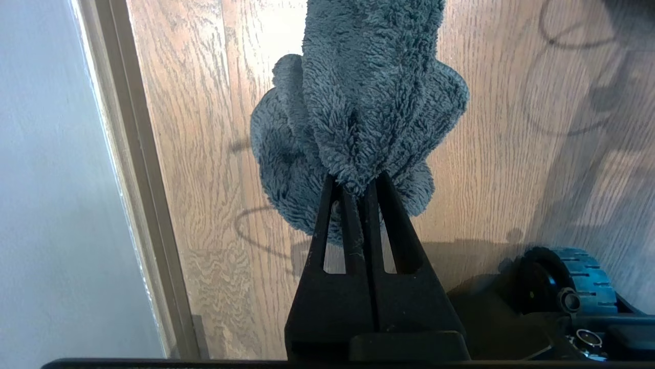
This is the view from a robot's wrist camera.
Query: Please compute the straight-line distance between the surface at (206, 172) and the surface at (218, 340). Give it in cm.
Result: 37cm
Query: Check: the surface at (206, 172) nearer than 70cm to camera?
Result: yes
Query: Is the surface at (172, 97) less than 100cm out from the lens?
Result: yes
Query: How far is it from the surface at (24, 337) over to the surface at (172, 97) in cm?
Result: 33cm
